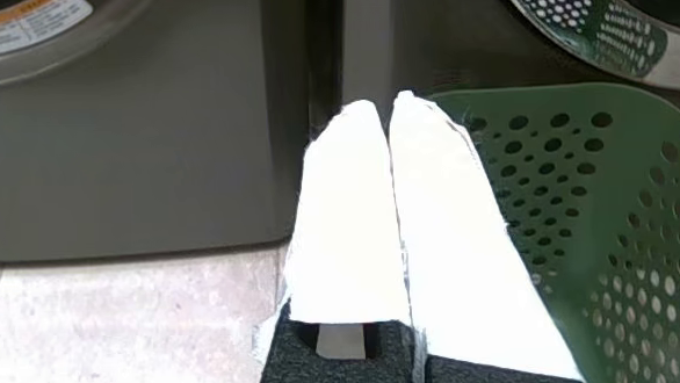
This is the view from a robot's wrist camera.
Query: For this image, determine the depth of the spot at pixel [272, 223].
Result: It's roughly 868mm from the lens.
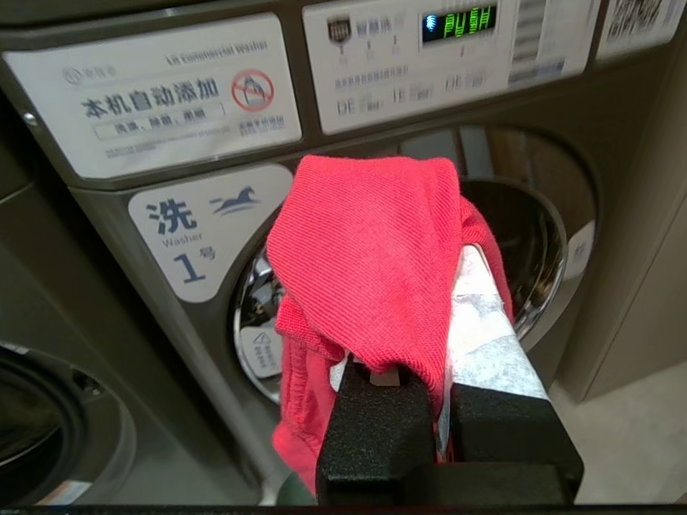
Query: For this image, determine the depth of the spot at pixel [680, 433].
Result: It's roughly 1011mm from the lens.
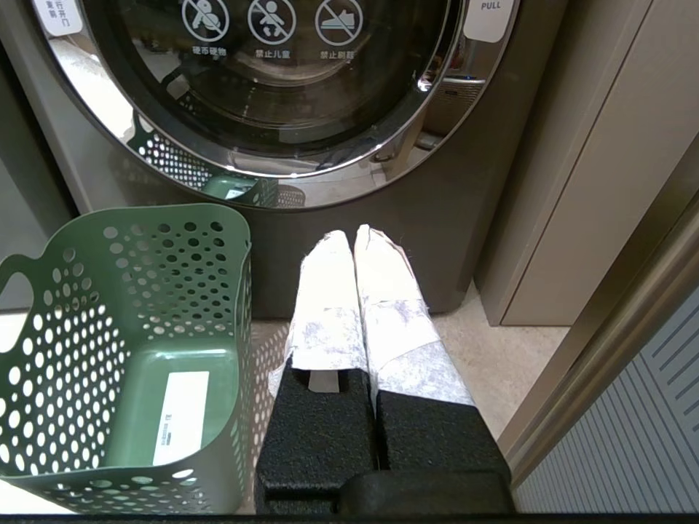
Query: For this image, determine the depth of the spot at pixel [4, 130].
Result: It's roughly 625mm from the lens.
